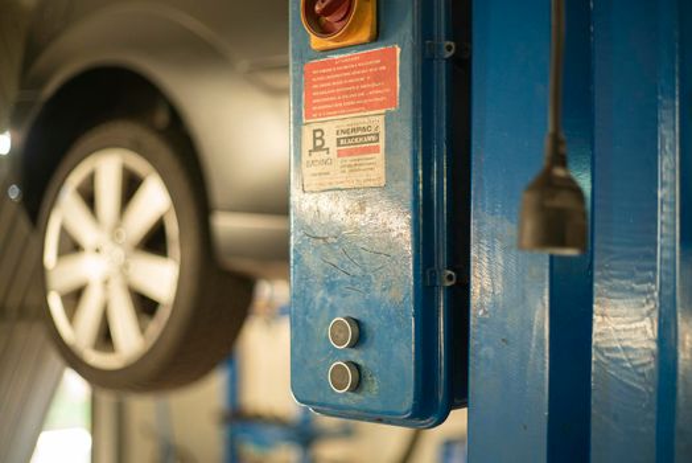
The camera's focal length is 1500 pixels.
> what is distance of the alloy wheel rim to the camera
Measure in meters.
3.37 m
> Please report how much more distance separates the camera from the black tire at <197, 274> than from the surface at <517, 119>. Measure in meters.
0.77 m
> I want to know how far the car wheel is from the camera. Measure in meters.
3.31 m
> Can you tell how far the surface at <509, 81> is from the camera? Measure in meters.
2.46 m
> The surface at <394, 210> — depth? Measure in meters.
2.54 m
